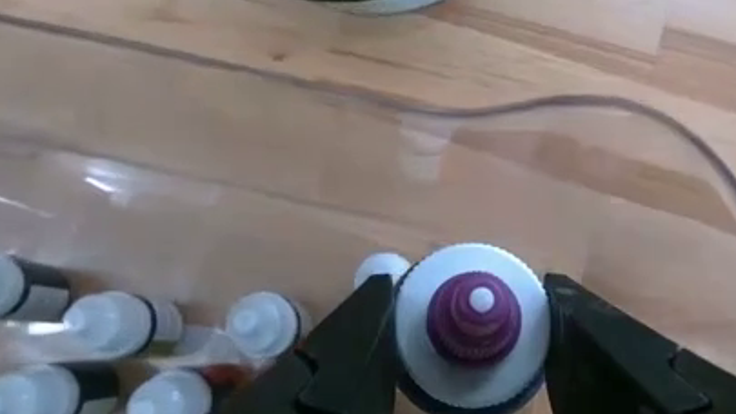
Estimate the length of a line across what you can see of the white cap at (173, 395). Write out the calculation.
True span ≈ 2.0 cm
Endpoints: (131, 395), (211, 395)
Span in the image = 211 - 131 = 80 px
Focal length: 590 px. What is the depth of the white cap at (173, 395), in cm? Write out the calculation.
Distance = focal length · true span / span in the image = 590 · 2.0 / 80 = 14.8 cm
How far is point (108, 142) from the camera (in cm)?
21.1
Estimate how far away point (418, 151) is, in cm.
21.3
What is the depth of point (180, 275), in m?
0.20
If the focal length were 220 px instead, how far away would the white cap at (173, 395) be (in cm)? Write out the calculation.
Distance = focal length · true span / span in the image = 220 · 2.0 / 80 = 5.5 cm
